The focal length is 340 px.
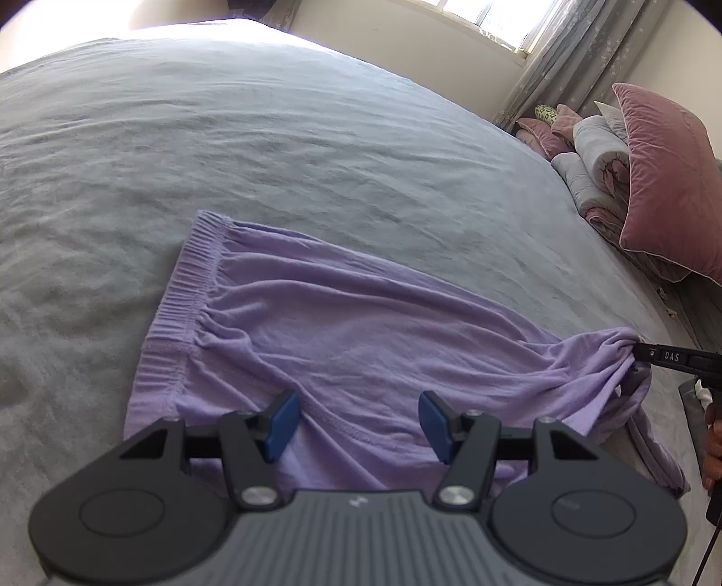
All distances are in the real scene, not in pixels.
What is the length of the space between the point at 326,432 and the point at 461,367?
0.106 m

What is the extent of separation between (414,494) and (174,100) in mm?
480

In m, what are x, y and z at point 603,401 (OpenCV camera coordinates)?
(0.192, 0.065, 0.207)

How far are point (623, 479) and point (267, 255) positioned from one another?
197 millimetres

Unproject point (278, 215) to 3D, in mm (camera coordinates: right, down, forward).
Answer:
(-62, -80, 248)

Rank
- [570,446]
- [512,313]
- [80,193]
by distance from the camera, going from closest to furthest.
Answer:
[570,446] → [80,193] → [512,313]

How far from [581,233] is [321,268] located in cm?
70.4

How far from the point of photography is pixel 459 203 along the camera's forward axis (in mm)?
405

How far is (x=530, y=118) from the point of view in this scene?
1746 millimetres

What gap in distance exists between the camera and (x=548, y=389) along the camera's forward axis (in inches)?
8.41

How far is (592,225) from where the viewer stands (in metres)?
0.768

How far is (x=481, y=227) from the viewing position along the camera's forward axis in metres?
0.381

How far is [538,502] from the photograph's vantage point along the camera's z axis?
2.07 inches

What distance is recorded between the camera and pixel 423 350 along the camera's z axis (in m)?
0.214

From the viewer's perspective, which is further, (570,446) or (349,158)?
(349,158)

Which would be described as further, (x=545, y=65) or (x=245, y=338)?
(x=545, y=65)

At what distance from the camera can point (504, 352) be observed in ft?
0.772

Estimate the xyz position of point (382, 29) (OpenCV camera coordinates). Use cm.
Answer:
(16.8, -196.6, 166.2)

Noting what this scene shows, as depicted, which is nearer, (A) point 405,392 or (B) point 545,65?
(A) point 405,392

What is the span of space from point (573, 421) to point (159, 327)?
26.1 cm

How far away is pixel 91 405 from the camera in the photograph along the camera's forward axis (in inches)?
4.55

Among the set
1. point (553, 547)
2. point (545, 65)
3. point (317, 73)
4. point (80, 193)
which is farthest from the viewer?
point (545, 65)

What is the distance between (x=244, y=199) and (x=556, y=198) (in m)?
0.827
